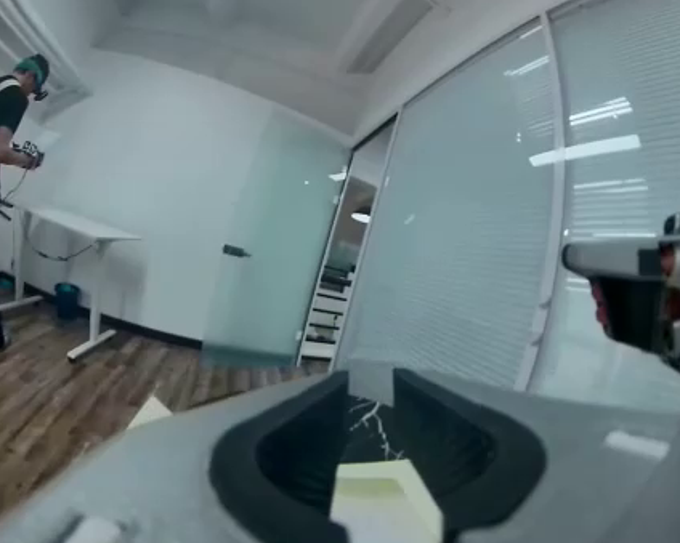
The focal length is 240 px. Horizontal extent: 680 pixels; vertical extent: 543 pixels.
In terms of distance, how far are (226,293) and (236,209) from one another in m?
0.689

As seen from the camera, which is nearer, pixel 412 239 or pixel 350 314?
pixel 412 239

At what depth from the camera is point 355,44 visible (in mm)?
1795

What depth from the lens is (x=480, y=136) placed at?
78.3 centimetres

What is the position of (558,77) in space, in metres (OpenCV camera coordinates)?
(0.709, -0.633, 0.462)

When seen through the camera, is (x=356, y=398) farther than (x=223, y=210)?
No

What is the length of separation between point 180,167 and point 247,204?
674mm

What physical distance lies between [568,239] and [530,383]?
377mm

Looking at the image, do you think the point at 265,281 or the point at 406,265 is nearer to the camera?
the point at 406,265

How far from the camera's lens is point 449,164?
0.924 meters

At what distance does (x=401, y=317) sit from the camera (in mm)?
1008

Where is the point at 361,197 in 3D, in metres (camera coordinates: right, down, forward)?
(0.225, -0.786, 2.487)

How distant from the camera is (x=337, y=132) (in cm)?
219.2

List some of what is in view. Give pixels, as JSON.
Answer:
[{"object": "desk", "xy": [84, 225]}, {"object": "yellow folder", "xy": [393, 535]}]

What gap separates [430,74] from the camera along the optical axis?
3.843 feet

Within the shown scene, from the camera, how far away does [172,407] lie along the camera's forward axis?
119.4 centimetres

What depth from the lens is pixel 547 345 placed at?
45.8cm

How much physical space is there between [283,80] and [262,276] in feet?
6.256
